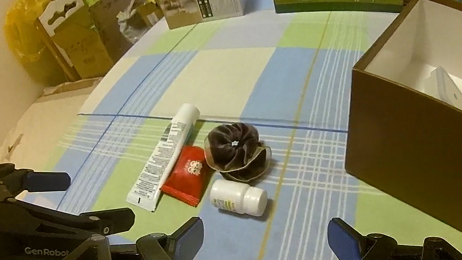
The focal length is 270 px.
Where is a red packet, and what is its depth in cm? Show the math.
Position in the image: (186, 184)
Endpoints: (174, 165), (206, 183)
Apparent span = sqrt((206 - 174)**2 + (183 - 165)**2) = 37 px
Real span ~ 3.8 cm
Distance from the camera = focal length * real span / apparent span = 270 * 3.8 / 37 = 27.7 cm
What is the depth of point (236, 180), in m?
0.26
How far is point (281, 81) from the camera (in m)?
0.36
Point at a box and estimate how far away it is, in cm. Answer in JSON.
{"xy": [444, 161], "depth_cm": 16.0}
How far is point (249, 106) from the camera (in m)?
0.34
